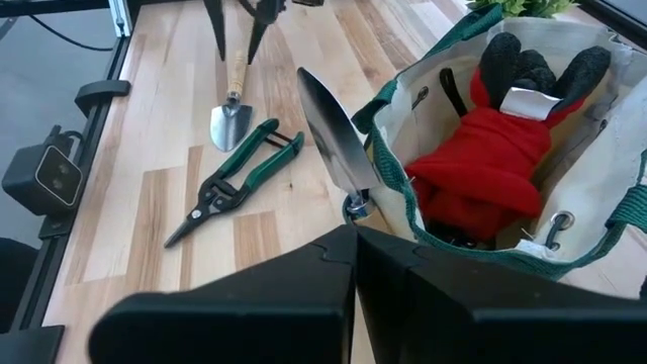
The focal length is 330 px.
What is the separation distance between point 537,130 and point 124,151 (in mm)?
375

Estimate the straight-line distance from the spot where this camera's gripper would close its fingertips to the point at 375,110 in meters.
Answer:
0.088

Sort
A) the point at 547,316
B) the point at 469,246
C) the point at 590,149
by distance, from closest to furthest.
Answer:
the point at 547,316 < the point at 590,149 < the point at 469,246

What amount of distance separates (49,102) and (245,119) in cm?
209.6

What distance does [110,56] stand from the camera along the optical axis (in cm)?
47.8

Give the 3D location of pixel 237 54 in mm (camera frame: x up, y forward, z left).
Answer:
(185, 465, 124)

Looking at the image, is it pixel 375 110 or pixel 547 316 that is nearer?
pixel 547 316

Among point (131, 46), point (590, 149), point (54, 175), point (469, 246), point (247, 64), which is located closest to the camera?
point (590, 149)

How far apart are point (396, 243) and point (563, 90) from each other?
18.5 cm

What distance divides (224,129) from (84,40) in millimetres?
369

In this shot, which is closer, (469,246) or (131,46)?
(469,246)

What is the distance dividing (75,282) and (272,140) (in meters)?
0.212

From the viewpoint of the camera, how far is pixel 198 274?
262 mm

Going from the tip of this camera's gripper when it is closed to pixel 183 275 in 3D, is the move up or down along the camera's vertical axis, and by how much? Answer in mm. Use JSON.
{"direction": "down", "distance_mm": 54}

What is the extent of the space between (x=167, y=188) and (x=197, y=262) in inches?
3.56

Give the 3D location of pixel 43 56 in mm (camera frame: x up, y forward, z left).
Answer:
(837, 2129, 1830)

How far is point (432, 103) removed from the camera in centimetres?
24.6

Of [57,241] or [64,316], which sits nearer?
[64,316]

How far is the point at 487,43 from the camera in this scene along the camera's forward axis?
22.8 centimetres

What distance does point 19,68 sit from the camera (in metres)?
2.050

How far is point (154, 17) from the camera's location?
54.0 centimetres

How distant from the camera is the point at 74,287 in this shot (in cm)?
25.5

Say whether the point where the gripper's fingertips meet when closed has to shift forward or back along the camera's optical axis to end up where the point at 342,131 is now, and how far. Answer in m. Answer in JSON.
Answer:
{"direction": "forward", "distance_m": 0.048}

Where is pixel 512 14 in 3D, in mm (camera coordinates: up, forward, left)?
(176, 339, -195)

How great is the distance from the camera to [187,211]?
0.983 ft

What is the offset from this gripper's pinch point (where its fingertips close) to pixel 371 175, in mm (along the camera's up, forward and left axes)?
(23, 51, -12)

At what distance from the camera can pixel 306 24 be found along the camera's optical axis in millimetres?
518
